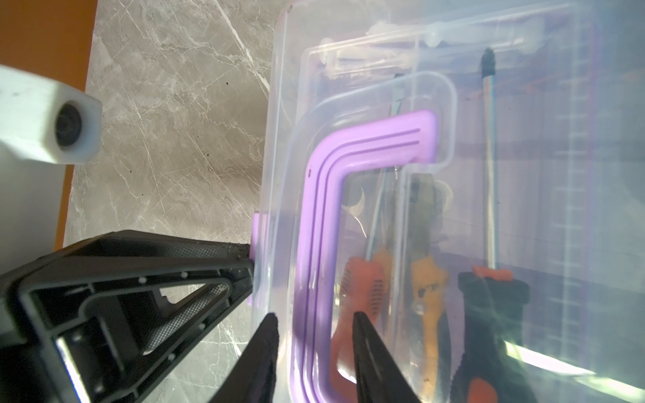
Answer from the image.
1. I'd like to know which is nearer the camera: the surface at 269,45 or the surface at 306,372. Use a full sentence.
Between the surface at 306,372 and the surface at 269,45, the nearer to the camera turns out to be the surface at 306,372.
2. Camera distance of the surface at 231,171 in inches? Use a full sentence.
The distance between the camera and the surface at 231,171 comes out to 11.0 inches.
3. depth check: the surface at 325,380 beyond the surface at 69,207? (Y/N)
N.
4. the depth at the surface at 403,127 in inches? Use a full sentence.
Seen from the camera, the surface at 403,127 lies at a depth of 3.4 inches.
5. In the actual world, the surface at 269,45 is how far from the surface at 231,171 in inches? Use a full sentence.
A string stretched from the surface at 269,45 to the surface at 231,171 would measure 5.8 inches.
